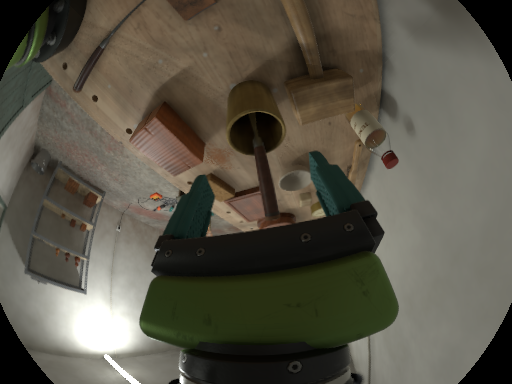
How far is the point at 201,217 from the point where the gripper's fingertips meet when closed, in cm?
6.3

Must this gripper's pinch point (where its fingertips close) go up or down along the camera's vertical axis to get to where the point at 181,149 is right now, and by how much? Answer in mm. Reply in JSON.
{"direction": "up", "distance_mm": 67}

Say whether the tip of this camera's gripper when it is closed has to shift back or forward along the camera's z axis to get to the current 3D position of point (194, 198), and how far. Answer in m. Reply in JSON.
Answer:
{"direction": "back", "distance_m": 0.032}

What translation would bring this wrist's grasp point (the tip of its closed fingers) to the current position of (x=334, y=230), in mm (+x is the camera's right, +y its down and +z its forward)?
(28, 30, -94)

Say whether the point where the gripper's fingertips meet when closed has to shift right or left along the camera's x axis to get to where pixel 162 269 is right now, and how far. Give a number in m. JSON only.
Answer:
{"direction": "left", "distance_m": 0.043}

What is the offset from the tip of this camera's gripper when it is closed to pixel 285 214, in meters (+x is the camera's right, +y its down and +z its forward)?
(0.127, 0.114, 0.573)

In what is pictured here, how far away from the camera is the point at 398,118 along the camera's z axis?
0.245m

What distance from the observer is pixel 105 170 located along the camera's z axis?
1.456 metres

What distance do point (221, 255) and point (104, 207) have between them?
10.439ft

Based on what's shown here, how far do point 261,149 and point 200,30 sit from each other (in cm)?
22.0

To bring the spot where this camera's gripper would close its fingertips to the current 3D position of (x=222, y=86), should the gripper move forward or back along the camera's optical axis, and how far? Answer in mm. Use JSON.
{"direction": "forward", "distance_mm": 102}

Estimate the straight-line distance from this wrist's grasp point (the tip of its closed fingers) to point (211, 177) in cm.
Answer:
31.7

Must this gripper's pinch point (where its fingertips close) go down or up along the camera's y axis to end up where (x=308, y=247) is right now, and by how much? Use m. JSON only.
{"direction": "down", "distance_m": 0.035}

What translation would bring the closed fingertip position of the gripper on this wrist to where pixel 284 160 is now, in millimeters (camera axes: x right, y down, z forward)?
(75, -70, 292)

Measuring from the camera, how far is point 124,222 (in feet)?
7.631

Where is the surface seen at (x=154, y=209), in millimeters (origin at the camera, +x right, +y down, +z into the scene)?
(-1596, 275, 2302)

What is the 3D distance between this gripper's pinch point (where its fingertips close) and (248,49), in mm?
218

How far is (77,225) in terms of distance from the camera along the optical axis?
4.669 feet

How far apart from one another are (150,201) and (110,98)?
92.17 inches

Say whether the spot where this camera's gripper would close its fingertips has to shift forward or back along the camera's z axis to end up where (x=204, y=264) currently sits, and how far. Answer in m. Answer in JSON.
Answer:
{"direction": "back", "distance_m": 0.093}
